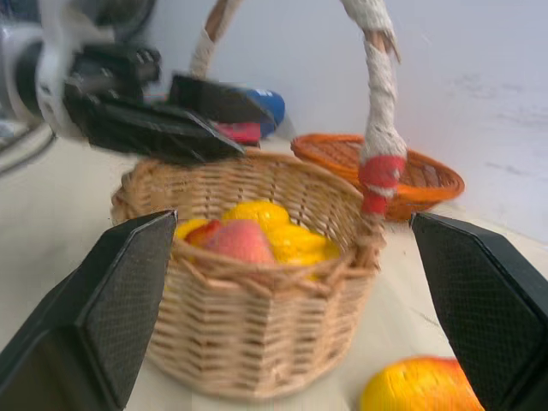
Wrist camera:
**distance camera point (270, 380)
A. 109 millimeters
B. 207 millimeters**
B.

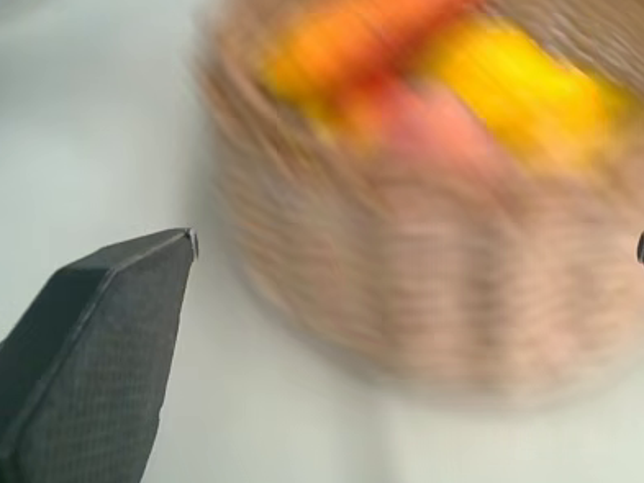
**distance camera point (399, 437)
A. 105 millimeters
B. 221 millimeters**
B.

